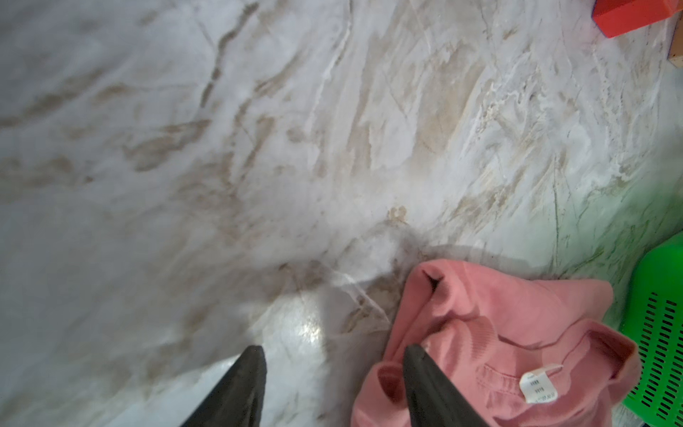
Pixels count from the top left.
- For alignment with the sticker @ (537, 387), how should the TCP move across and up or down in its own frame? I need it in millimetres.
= right: 141 and down: 87
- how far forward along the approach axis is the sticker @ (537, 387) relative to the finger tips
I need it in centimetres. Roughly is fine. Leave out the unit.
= 4
